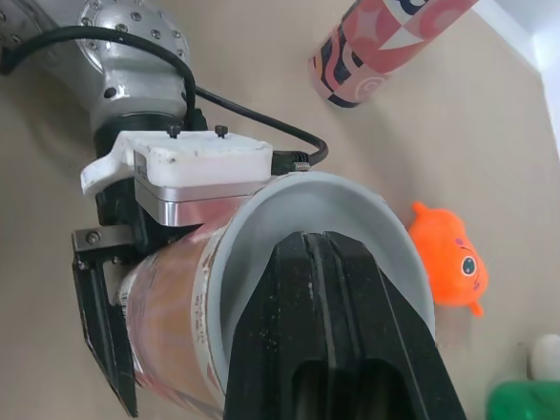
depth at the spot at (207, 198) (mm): 130
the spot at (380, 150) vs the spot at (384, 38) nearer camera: spot at (384, 38)
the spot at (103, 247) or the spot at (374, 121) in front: spot at (103, 247)
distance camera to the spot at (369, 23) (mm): 284
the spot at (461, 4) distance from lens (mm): 253
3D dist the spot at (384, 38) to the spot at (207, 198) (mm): 224
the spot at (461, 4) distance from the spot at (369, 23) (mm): 64
